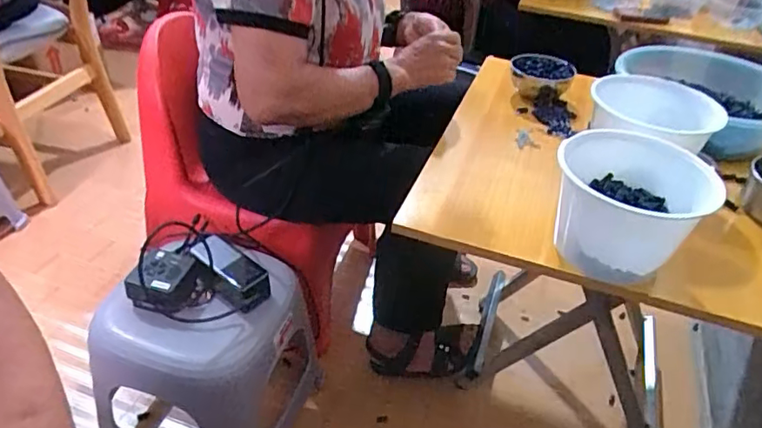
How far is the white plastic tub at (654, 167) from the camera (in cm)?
62.4
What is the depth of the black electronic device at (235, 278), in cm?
84.6
